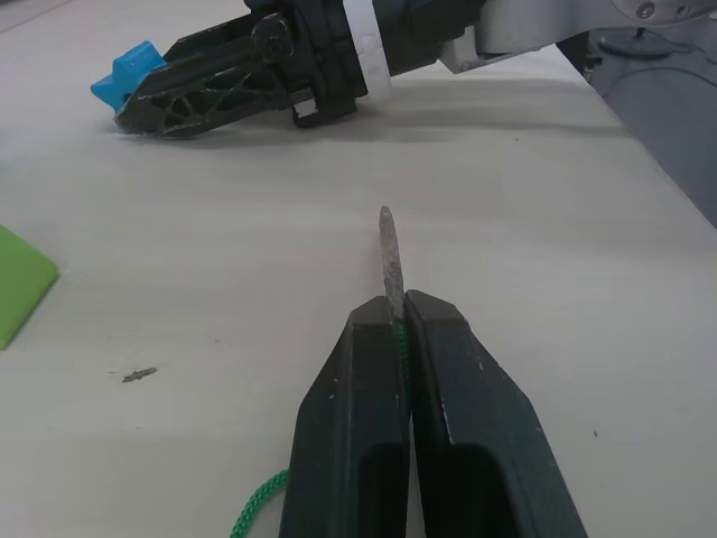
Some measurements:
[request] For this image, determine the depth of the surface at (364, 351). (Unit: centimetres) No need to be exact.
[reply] 7cm
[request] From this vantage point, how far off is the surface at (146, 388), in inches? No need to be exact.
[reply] 4in
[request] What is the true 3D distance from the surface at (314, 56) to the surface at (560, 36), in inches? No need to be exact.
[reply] 4in
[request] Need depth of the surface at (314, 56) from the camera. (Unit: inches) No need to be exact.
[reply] 7in
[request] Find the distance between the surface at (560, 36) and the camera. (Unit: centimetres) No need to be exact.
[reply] 17cm
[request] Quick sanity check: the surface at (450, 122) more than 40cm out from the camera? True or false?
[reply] False
